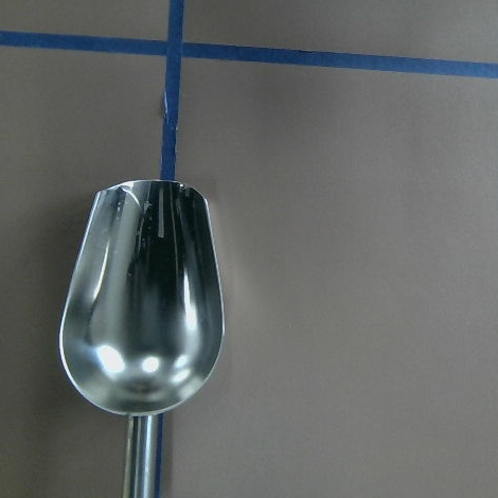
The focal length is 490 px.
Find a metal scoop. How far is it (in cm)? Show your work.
Pixel: (141, 327)
Opposite edges: (63, 318), (217, 356)
Size in pixels = √((217 − 63)² + (356 − 318)²) = 159 px
Physical size ≈ 9.8 cm
Depth = focal length × physical size ÷ size in pixels = 490 × 9.8 ÷ 159 = 30.2 cm
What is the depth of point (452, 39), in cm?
34.5
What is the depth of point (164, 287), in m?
0.315
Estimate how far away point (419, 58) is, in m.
0.344
